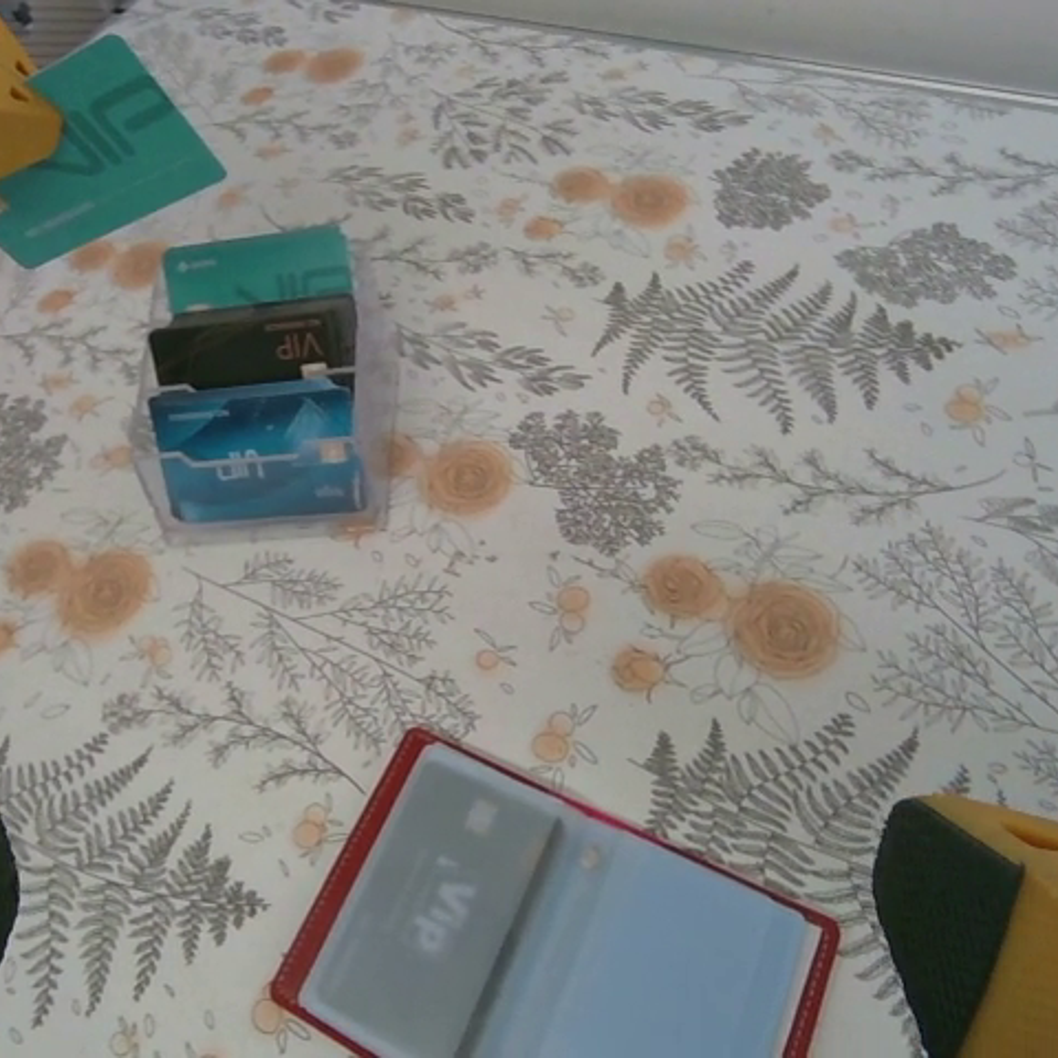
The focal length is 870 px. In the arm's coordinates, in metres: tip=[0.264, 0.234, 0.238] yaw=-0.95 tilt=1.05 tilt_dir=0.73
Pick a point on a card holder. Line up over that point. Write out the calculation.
Card holder: pixel (704, 970)
Spot straight below the gripper: (583, 1006)
Gap right in the image ≈ 0.038 m
Gap up in the image ≈ 0.008 m
Image right, in the arm's axes = (cos(yaw), sin(yaw)) = (cos(-0.95), sin(-0.95)) = (0.582, -0.813)
Image up, in the arm's axes = (-sin(yaw), cos(yaw)) = (0.813, 0.582)
Move = gap right × image right + gap up × image up = 0.038 × (0.582, -0.813) + 0.008 × (0.813, 0.582) = (0.029, -0.026) m
Goal = tip + move = (0.264, 0.234) + (0.029, -0.026) = (0.293, 0.208) m
Length of the move = √(0.029² + (-0.026)²) = 0.039 m
Already lined up (within 0.02 m)? 0.039 ≥ 0.02, so no
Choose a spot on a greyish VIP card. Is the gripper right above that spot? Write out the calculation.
Greyish VIP card: pixel (439, 918)
Spot straight below the gripper: (583, 1006)
Gap right in the image ≈ -0.045 m
Gap up in the image ≈ 0.027 m
Image right, in the arm's axes = (cos(yaw), sin(yaw)) = (cos(-0.95), sin(-0.95)) = (0.582, -0.813)
Image up, in the arm's axes = (-sin(yaw), cos(yaw)) = (0.813, 0.582)
Move = gap right × image right + gap up × image up = -0.045 × (0.582, -0.813) + 0.027 × (0.813, 0.582) = (-0.004, 0.052) m
Goal = tip + move = (0.264, 0.234) + (-0.004, 0.052) = (0.260, 0.286) m
Length of the move = √((-0.004)² + 0.052²) = 0.052 m
Lined up (within 0.02 m)? 0.052 ≥ 0.02, so no
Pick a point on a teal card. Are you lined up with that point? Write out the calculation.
Teal card: pixel (95, 144)
Spot straight below the gripper: (583, 1006)
Gap right in the image ≈ -0.115 m
Gap up in the image ≈ 0.221 m
Image right, in the arm's axes = (cos(yaw), sin(yaw)) = (cos(-0.95), sin(-0.95)) = (0.582, -0.813)
Image up, in the arm's axes = (-sin(yaw), cos(yaw)) = (0.813, 0.582)
Move = gap right × image right + gap up × image up = -0.115 × (0.582, -0.813) + 0.221 × (0.813, 0.582) = (0.113, 0.222) m
Goal = tip + move = (0.264, 0.234) + (0.113, 0.222) = (0.377, 0.456) m
Length of the move = √(0.113² + 0.222²) = 0.249 m
Lined up (within 0.02 m)? 0.249 ≥ 0.02, so no
